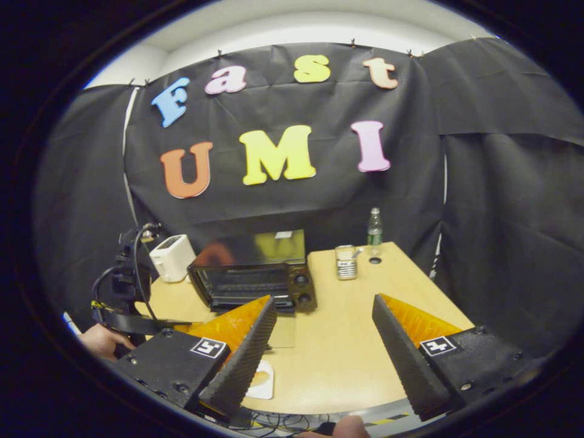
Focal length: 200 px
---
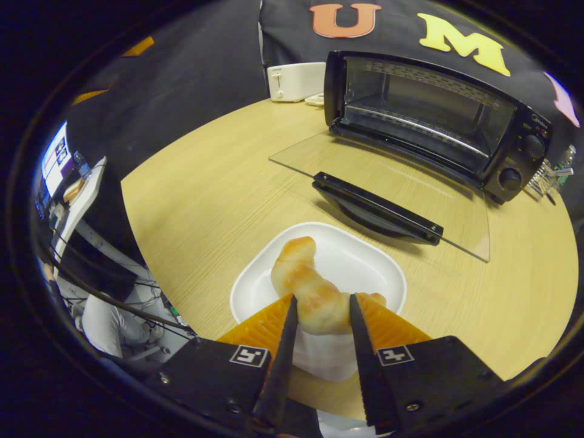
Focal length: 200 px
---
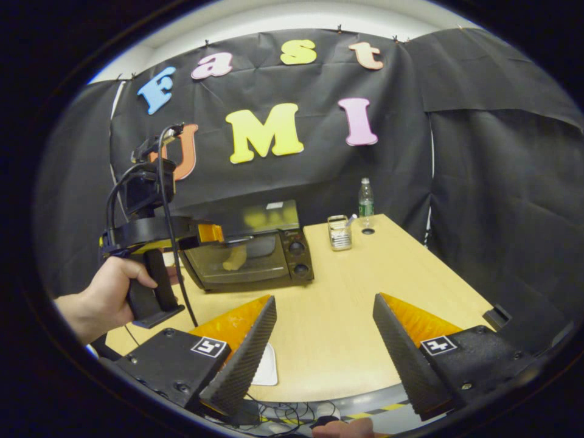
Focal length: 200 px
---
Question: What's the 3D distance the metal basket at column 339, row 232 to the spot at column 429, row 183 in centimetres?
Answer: 75.8 cm.

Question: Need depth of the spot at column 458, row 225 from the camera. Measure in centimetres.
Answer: 72.9 cm.

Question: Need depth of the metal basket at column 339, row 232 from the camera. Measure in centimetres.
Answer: 64.3 cm.

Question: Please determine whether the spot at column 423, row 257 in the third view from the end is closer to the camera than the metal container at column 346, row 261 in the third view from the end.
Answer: No.

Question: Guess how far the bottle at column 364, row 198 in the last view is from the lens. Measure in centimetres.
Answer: 74.7 cm.

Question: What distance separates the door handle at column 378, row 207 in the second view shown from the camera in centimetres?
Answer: 17.8 cm.

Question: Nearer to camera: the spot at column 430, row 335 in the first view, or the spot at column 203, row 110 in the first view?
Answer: The spot at column 430, row 335 in the first view.

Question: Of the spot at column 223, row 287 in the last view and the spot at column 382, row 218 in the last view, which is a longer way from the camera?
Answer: The spot at column 382, row 218 in the last view.

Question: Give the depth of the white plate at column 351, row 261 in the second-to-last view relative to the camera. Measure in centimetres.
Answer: 18.2 cm.

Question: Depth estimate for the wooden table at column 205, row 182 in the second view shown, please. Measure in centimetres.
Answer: 30.1 cm.

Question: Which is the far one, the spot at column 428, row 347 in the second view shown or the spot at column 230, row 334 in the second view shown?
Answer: The spot at column 230, row 334 in the second view shown.

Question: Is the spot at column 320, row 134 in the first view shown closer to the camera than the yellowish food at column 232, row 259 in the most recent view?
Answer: No.

